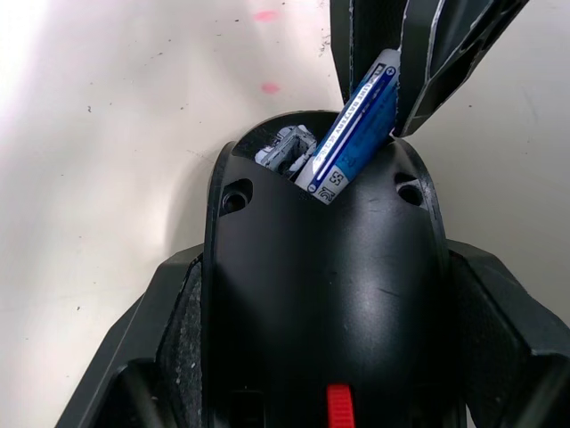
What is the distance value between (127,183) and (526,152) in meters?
0.137

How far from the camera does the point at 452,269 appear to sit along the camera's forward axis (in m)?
0.082

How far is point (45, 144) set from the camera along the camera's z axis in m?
0.126

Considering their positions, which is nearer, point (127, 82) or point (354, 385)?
point (354, 385)

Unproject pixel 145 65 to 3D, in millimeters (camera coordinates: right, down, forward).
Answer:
(-56, -59, 139)

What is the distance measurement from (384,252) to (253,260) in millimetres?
31

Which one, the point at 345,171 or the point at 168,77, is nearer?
the point at 345,171

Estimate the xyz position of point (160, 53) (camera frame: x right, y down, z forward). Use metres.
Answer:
(-0.051, -0.065, 0.141)

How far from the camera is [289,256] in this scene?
81 millimetres

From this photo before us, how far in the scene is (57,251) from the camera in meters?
0.110

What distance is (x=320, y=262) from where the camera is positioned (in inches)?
3.20

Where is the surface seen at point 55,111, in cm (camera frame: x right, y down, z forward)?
(-8.7, -3.9, 13.1)

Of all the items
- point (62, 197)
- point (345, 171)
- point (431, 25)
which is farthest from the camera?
point (62, 197)

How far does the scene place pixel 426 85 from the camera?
7.8 cm

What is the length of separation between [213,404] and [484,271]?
6.2 cm

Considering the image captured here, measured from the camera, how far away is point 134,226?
0.371ft

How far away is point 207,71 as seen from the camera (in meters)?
0.138

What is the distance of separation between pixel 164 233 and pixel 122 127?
4.6 cm

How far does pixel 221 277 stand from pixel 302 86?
87mm

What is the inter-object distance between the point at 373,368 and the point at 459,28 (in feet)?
0.232

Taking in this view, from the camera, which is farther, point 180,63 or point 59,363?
point 180,63

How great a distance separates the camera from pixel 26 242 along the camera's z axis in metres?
0.112

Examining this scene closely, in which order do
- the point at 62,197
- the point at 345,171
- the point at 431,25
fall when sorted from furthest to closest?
the point at 62,197
the point at 345,171
the point at 431,25
